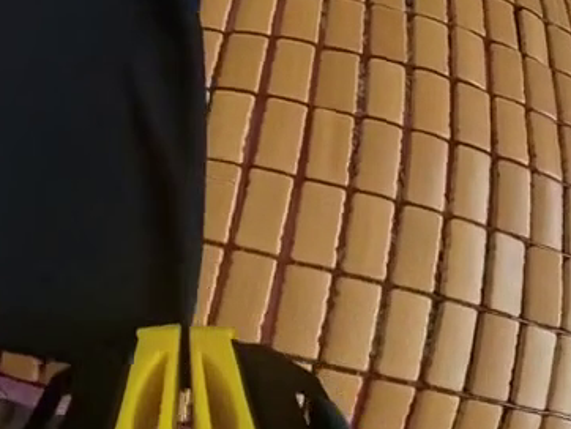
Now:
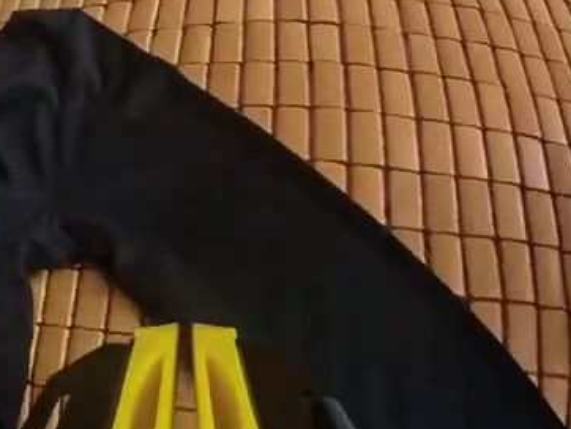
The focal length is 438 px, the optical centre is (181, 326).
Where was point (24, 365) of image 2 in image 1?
out of view
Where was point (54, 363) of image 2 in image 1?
out of view
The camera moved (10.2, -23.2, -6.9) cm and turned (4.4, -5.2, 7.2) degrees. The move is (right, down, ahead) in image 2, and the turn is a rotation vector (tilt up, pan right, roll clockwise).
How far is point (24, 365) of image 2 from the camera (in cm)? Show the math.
Same point in image 1: out of view, so can't triangulate
Depth by eye: about 27.9 cm
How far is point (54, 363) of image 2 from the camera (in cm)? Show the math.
Same point in image 1: out of view, so can't triangulate
Depth by eye: about 28.1 cm
